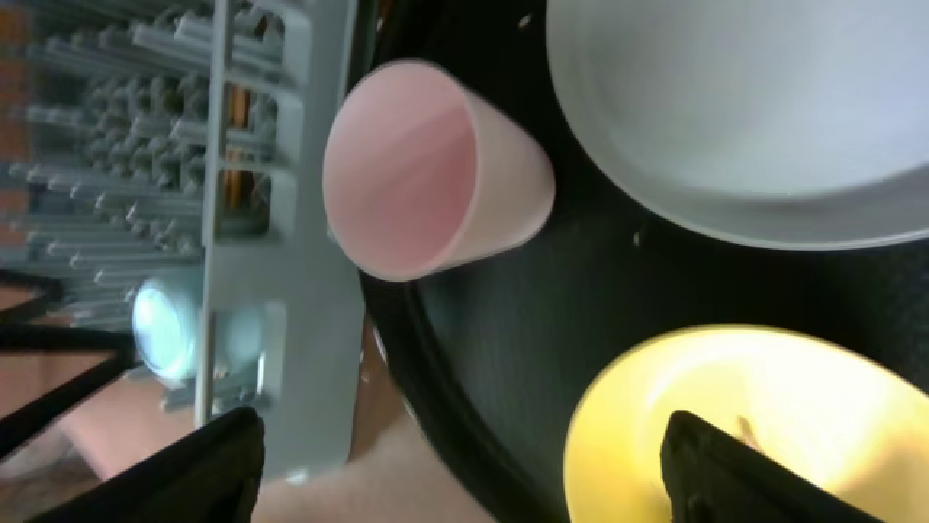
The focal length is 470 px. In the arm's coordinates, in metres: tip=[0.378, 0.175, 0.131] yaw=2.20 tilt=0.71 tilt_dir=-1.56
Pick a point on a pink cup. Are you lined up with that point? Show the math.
Pink cup: pixel (440, 179)
Where the gripper would land if it went straight down: (640, 331)
Gap right in the picture ≈ -0.078 m
Gap up in the picture ≈ 0.066 m
Picture right, in the arm's axes = (cos(yaw), sin(yaw)) = (cos(2.20), sin(2.20)) = (-0.589, 0.808)
Picture up, in the arm's axes = (-sin(yaw), cos(yaw)) = (-0.808, -0.589)
Move = gap right × picture right + gap up × picture up = -0.078 × (-0.589, 0.808) + 0.066 × (-0.808, -0.589) = (-0.007, -0.102) m
New position = tip + move = (0.378, 0.175) + (-0.007, -0.102) = (0.371, 0.073) m
Distance to move = √((-0.007)² + (-0.102)²) = 0.102 m
Lined up (within 0.02 m)? 0.102 ≥ 0.02, so no
